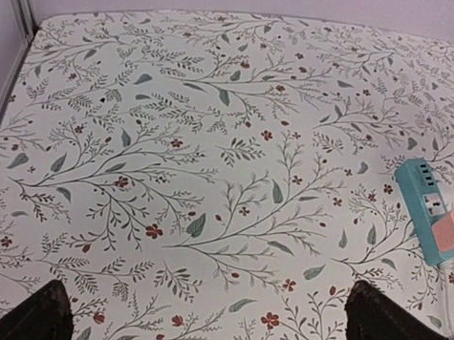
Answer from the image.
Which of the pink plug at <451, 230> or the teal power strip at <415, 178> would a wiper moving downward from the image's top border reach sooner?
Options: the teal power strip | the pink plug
the teal power strip
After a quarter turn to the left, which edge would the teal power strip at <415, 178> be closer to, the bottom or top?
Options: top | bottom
top
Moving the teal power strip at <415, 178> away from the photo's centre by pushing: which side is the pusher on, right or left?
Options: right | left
left
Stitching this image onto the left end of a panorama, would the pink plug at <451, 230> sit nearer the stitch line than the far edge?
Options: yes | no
yes
